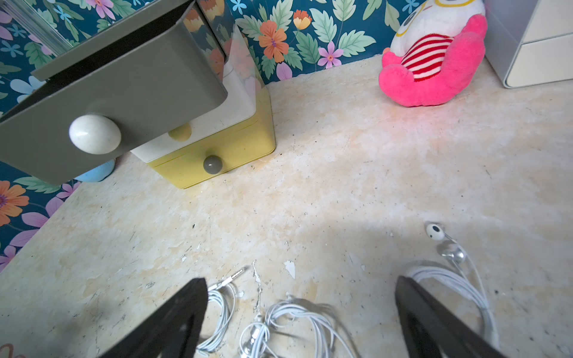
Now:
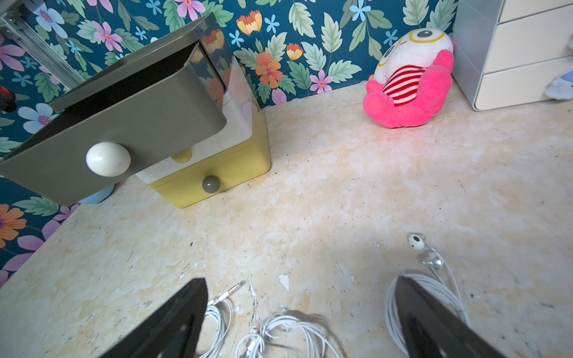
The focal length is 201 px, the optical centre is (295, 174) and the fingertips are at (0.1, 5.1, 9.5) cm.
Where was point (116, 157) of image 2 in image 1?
[104, 132]
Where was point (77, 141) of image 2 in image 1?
[59, 112]
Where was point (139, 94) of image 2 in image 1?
[124, 57]
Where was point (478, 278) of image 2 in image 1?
[504, 274]
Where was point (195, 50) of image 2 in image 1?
[190, 10]
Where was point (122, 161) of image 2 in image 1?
[111, 137]
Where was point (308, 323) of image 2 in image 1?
[315, 313]
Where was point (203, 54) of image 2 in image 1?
[202, 20]
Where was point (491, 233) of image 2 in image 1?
[519, 225]
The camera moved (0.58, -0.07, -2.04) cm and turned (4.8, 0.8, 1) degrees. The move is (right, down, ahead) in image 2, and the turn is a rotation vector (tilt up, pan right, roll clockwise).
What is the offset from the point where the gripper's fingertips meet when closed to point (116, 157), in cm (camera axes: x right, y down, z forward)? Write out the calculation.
Same point in image 1: (104, 132)
Lens distortion: small
With the camera's turn undone = (104, 132) rotated by (-4.8, -0.8, -1) degrees = (101, 152)
Disparity in x = 101 − 116 = -15 px
Pixels from centre = 101 − 295 = -194 px
Depth = (focal length × move right − pixels from centre × move ahead) / disparity = (201 × 0.58 − (-194) × (-2.04)) / (-15) = (116.58 − 395.76) / (-15) = -279.18 / (-15) = 18.6 cm
Right of the camera ≈ -16.7 cm
Down from the camera ≈ -1.5 cm
Offset = (right, down, depth) − fingertips = (-16.7, -1.5, 18.6) − (0.1, 5.1, 9.5) = (-16.8, -6.6, 9.1) cm
Between the fingers? no
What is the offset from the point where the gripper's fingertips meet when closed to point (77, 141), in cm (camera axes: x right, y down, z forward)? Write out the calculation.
Same point in image 1: (59, 112)
Lens distortion: small
With the camera's turn undone = (59, 112) rotated by (-4.8, -0.8, -1) degrees = (56, 133)
Disparity in x = 56 − 77 = -21 px
Pixels from centre = 56 − 295 = -239 px
Depth = (focal length × move right − pixels from centre × move ahead) / disparity = (201 × 0.58 − (-239) × (-2.04)) / (-21) = (116.58 − 487.56) / (-21) = -370.98 / (-21) = 17.7 cm
Right of the camera ≈ -19.3 cm
Down from the camera ≈ -2.7 cm
Offset = (right, down, depth) − fingertips = (-19.3, -2.7, 17.7) − (0.1, 5.1, 9.5) = (-19.4, -7.8, 8.2) cm
Between the fingers? no
